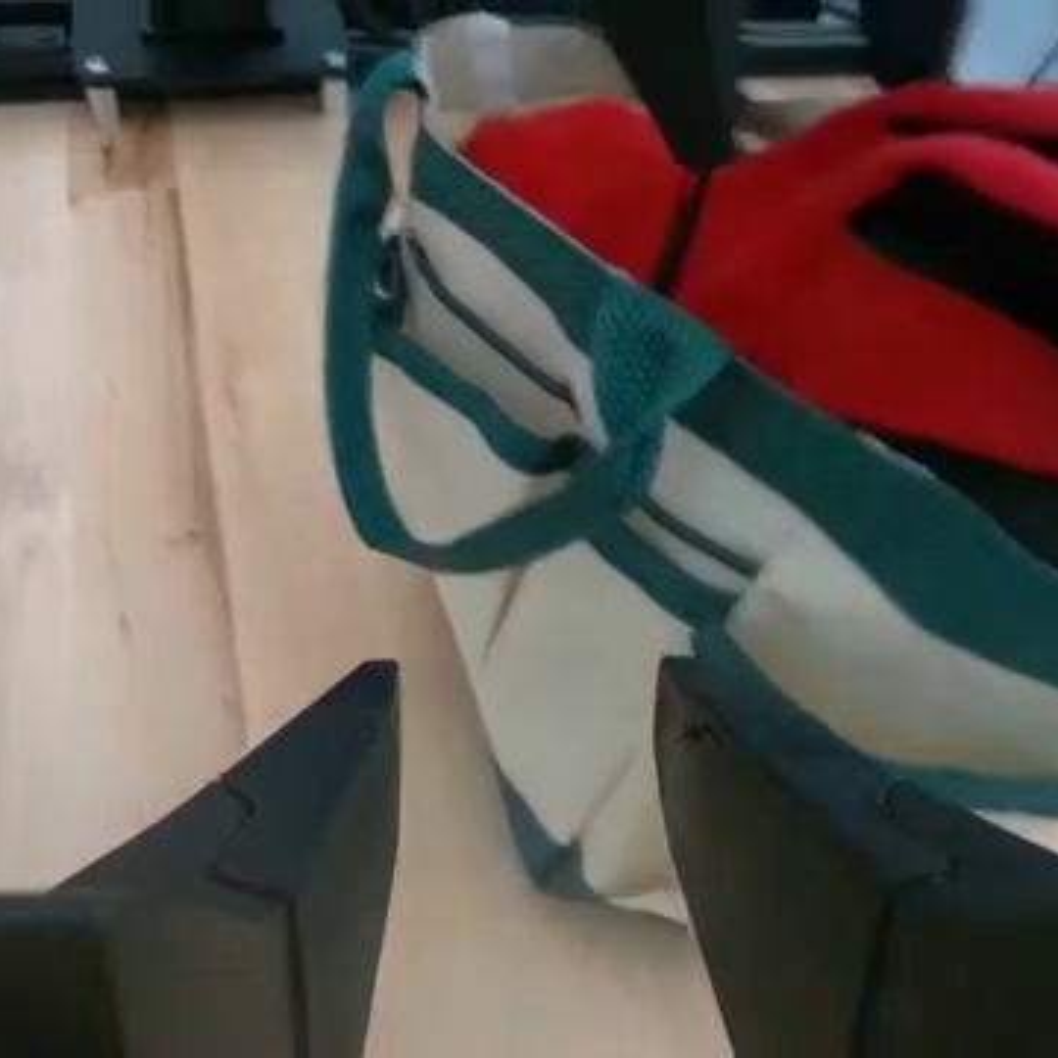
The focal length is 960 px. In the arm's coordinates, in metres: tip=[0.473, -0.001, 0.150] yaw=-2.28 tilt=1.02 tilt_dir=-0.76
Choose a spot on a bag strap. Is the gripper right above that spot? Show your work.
Bag strap: at (659, 362)
Spot straight below the gripper: (430, 1001)
Gap right in the image ≈ 0.026 m
Gap up in the image ≈ 0.065 m
Image right, in the arm's axes = (cos(yaw), sin(yaw)) = (cos(-2.28), sin(-2.28)) = (-0.651, -0.759)
Image up, in the arm's axes = (-sin(yaw), cos(yaw)) = (0.759, -0.651)
Move = gap right × image right + gap up × image up = 0.026 × (-0.651, -0.759) + 0.065 × (0.759, -0.651) = (0.032, -0.062) m
New position = tip + move = (0.473, -0.001) + (0.032, -0.062) = (0.505, -0.063) m
Length of the move = √(0.032² + (-0.062)²) = 0.070 m
Lined up (within 0.02 m)? 0.070 ≥ 0.02, so no
